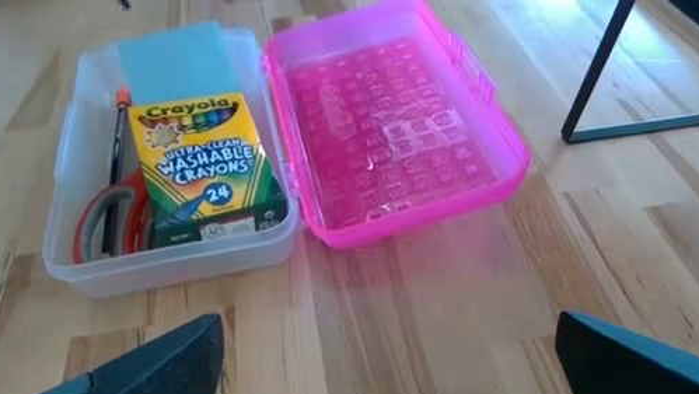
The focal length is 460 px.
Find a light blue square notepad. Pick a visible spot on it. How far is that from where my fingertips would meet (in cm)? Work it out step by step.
Where the fingertips would meet: pixel (396, 332), depth ~ 10.9 cm
Light blue square notepad: pixel (174, 60), depth ~ 30.6 cm
Ahead = object depth - fingertip depth = 30.6 - 10.9 = 19.7 cm
Right of the fingertips ~ -13.1 cm
Down from the fingertips ~ -14.9 cm
Distance = sqrt(ahead**2 + right**2 + down**2) = sqrt(19.7**2 + (-13.1)**2 + (-14.9)**2) = 28.0 cm
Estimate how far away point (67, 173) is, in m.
0.277
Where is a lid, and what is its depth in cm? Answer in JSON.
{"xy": [408, 152], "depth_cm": 32.4}
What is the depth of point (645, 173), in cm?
31.9
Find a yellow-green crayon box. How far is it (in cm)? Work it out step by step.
Pixel: (215, 191)
Opposite edges: (145, 179), (266, 153)
Size in the image = sqrt((266 - 145)**2 + (179 - 153)**2) = 124 px
Physical size ~ 6.8 cm
Depth = focal length * physical size / size in the image = 460 * 6.8 / 124 = 25.2 cm
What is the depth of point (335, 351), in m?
0.240
